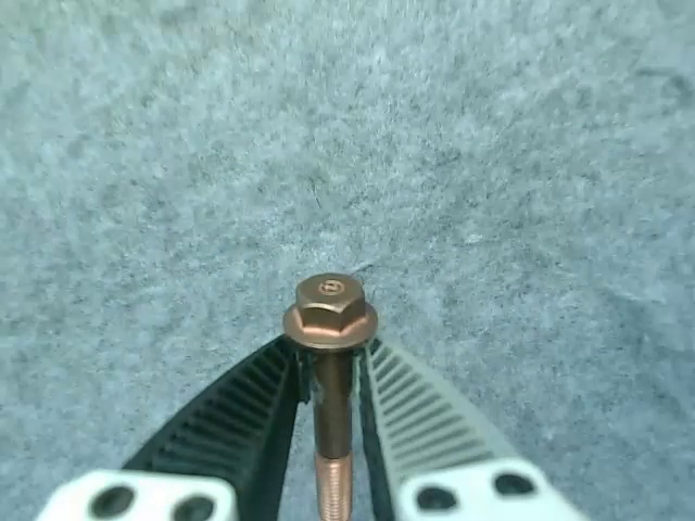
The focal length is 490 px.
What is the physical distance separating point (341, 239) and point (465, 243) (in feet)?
0.148

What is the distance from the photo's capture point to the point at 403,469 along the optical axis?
0.077 metres

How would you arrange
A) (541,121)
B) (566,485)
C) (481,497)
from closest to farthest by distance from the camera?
(481,497), (541,121), (566,485)

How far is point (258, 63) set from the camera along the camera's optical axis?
0.172 meters

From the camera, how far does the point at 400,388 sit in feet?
0.316

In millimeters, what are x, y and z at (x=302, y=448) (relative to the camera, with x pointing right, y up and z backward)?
(-18, -76, -198)

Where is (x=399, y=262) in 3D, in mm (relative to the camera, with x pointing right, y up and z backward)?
(19, -1, -181)

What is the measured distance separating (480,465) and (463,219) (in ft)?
0.372

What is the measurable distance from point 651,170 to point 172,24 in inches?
6.80

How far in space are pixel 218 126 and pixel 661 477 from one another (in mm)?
212

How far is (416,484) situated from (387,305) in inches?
4.46

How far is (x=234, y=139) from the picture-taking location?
7.02 inches

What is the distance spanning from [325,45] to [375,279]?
84mm

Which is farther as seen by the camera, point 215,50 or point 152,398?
point 152,398

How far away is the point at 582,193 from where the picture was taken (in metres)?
0.171

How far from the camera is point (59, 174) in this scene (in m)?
0.187

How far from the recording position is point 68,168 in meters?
0.186

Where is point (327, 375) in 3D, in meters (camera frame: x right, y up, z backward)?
(-0.005, -0.026, -0.110)

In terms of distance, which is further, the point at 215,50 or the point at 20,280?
the point at 20,280

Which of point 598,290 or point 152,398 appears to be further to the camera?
point 152,398

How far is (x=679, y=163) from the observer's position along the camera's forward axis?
0.543 ft

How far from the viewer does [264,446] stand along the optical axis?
0.283 feet

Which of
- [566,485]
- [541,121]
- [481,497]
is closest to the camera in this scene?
[481,497]
